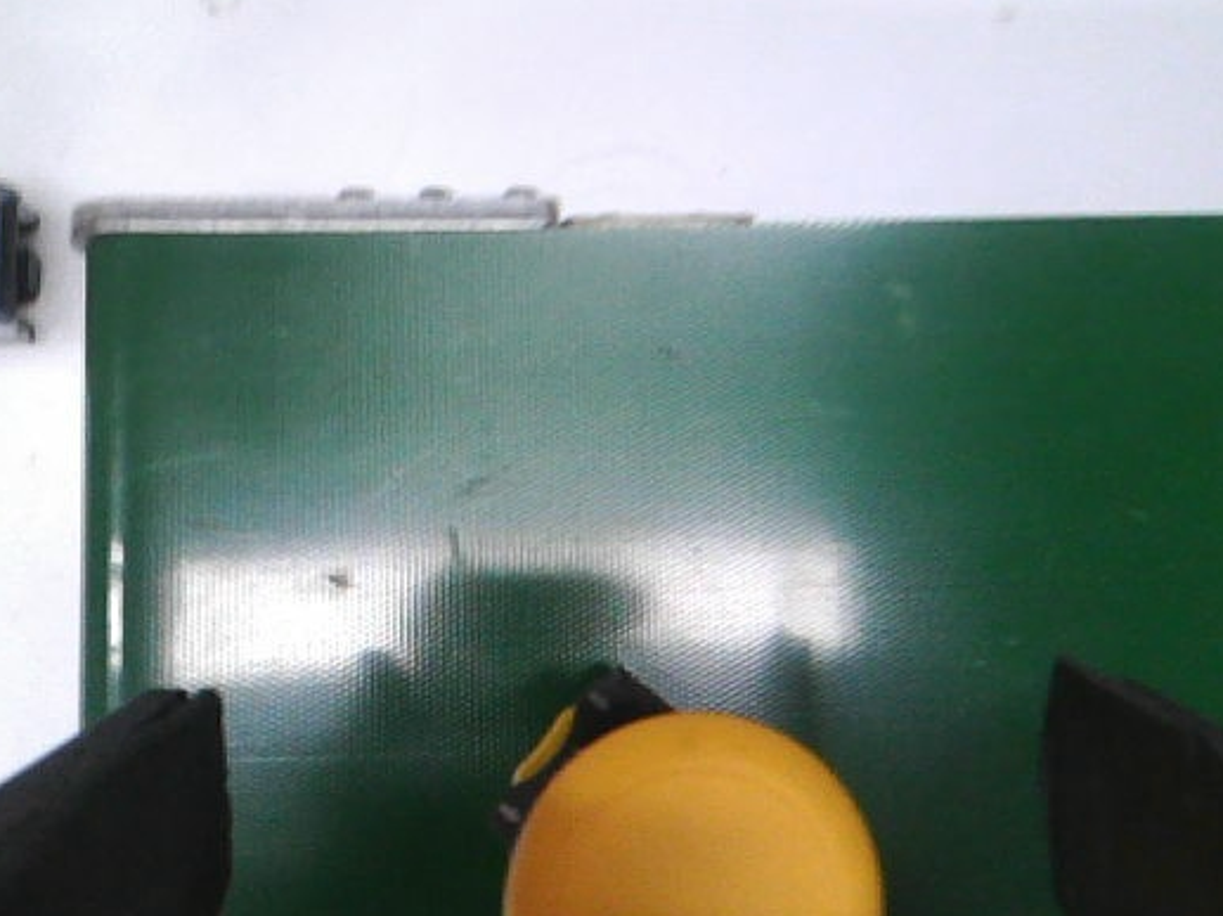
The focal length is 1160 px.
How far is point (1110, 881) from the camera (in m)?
0.093
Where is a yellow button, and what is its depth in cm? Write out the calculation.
Position in the image: (696, 879)
Endpoints: (505, 910), (883, 910)
Size in the image = 883 − 505 = 378 px
True size ≈ 3.8 cm
Distance from the camera = focal length × true size / size in the image = 1160 × 3.8 / 378 = 11.7 cm
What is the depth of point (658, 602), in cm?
19.0
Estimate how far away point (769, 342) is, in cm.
19.5
